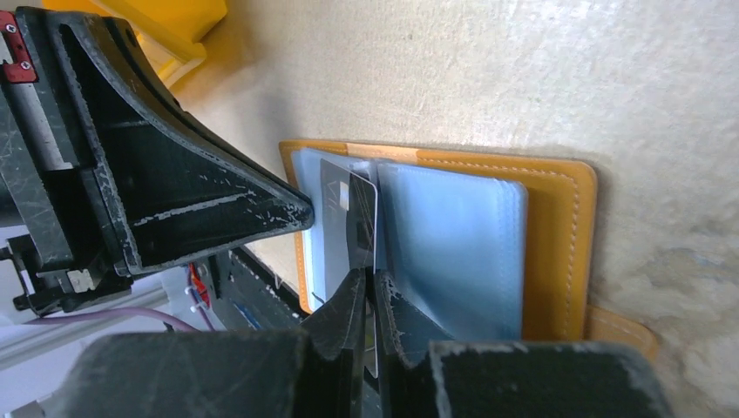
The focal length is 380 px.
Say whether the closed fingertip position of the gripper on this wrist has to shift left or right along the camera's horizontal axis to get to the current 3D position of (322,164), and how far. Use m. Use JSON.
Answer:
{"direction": "left", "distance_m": 0.023}

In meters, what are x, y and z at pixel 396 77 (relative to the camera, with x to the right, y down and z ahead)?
(0.007, -0.049, 0.135)

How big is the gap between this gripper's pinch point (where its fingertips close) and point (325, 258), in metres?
0.053

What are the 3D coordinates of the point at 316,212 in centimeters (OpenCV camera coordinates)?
(-3.0, -0.1, 18.9)

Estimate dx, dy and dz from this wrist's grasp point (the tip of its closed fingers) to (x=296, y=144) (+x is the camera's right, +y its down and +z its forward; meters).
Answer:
(-0.040, -0.062, 0.048)

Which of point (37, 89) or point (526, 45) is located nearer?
point (526, 45)

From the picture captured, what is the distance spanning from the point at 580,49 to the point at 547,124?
0.019m

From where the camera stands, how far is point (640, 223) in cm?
9.1

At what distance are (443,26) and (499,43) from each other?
20mm

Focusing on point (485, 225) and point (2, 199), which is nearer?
point (485, 225)

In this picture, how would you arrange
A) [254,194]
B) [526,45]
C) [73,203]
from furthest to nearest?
[254,194] → [73,203] → [526,45]

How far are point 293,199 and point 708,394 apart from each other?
159 millimetres

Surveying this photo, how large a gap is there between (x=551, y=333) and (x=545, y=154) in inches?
2.19

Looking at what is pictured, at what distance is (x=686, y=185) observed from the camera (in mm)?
82

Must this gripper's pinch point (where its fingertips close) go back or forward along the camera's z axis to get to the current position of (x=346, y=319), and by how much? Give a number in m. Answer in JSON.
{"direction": "back", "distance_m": 0.058}

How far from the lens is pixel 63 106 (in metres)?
0.126

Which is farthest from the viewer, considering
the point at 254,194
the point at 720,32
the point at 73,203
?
the point at 254,194

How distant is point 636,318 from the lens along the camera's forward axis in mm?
98

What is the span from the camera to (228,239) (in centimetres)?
17.7

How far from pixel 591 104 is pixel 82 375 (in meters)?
0.105

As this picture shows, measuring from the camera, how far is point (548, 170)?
0.333ft

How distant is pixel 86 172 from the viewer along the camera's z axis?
14.1 centimetres

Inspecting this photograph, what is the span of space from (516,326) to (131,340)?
4.30 inches

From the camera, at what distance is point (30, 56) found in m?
0.117

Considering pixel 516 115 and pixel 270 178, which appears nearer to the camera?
pixel 516 115

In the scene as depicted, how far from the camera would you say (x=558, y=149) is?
100mm

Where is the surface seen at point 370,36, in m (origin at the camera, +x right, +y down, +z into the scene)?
(-0.002, -0.065, 0.138)
